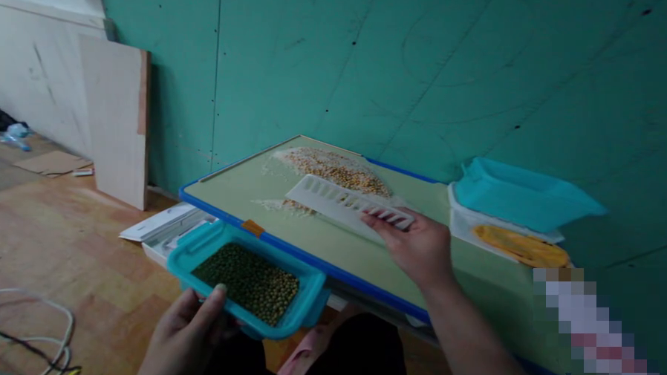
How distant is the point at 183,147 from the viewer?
96.0 centimetres

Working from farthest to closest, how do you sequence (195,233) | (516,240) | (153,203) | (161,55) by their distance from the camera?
(153,203) > (161,55) > (516,240) > (195,233)

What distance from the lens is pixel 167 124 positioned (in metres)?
0.894

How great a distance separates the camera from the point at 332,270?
1.086 feet

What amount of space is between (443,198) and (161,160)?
1.272 metres

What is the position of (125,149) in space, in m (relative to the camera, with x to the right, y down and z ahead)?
(-0.937, -0.220, 0.882)

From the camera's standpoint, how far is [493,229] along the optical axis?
0.512 m

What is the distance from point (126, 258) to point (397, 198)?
1.126 metres

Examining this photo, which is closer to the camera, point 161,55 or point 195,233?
point 195,233

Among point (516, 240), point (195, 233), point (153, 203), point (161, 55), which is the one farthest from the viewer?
point (153, 203)

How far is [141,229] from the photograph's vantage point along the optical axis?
93.7 centimetres

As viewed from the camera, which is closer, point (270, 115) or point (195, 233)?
point (195, 233)

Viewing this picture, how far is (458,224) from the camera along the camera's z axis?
50.8 cm

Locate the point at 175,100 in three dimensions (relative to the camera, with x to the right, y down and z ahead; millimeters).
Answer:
(-620, -456, 779)

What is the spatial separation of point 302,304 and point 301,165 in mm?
337

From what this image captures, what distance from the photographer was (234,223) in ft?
1.129

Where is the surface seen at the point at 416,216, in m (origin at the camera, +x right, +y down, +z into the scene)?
(0.088, 0.041, 0.283)

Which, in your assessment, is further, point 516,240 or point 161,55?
point 161,55

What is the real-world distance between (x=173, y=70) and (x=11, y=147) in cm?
158.5

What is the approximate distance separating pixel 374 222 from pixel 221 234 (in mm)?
253

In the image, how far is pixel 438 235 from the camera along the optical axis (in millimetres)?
281

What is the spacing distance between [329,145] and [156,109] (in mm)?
828

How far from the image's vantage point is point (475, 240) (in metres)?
0.469
